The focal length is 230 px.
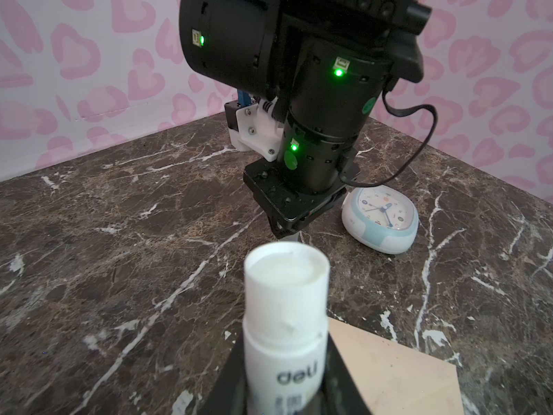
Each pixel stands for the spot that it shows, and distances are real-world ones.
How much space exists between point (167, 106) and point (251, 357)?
1.704 ft

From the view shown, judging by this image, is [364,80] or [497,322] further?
[497,322]

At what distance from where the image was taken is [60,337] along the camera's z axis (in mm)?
214

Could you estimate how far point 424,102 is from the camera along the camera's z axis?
550 mm

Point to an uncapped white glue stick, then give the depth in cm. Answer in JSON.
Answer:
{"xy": [286, 287], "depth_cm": 5.4}

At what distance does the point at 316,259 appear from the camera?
0.210 ft

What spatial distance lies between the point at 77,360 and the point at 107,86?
1.244 feet

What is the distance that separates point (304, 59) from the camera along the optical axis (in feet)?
0.435

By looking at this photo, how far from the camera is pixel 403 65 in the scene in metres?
0.122

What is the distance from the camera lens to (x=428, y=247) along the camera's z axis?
32.1 cm

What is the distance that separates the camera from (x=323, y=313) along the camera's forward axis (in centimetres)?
6.2

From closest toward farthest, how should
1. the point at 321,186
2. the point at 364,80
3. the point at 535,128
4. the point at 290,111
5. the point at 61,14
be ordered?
the point at 364,80
the point at 290,111
the point at 321,186
the point at 61,14
the point at 535,128

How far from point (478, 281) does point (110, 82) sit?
24.20 inches

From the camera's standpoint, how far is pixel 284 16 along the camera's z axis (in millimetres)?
122

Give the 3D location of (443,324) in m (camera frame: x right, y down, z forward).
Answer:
(0.185, 0.120, 0.250)

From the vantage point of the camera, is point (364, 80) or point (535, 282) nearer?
point (364, 80)

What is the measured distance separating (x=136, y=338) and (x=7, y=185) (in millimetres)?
299

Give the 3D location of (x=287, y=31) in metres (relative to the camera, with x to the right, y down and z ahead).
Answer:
(0.006, -0.090, 0.127)
